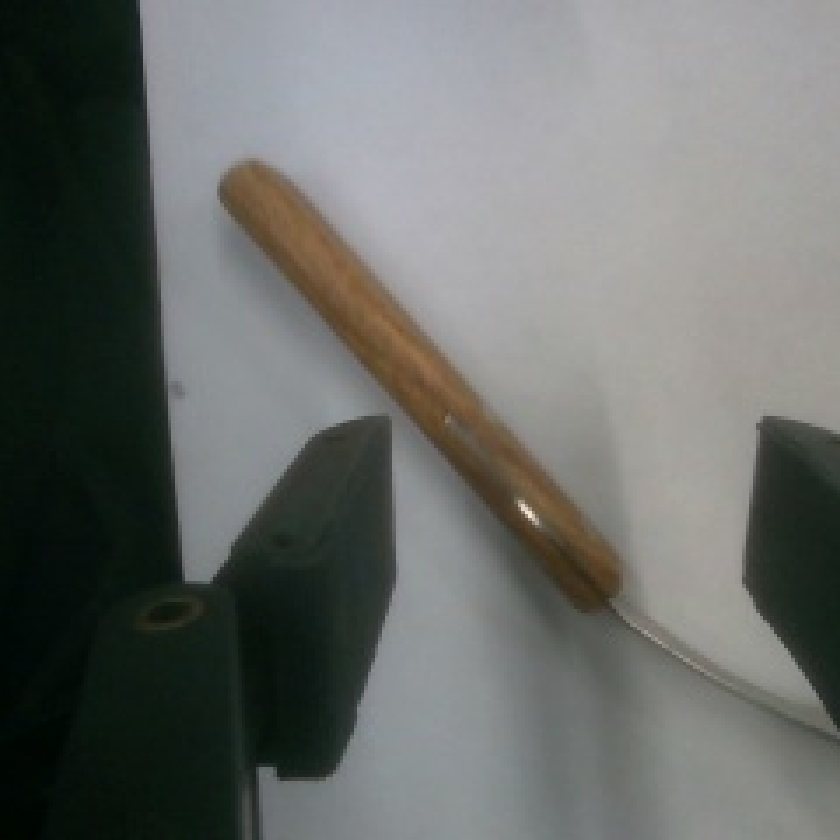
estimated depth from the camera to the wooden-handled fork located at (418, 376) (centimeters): 13.5
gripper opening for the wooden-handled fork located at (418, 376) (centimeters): 1.1
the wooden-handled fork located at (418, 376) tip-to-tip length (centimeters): 10.1
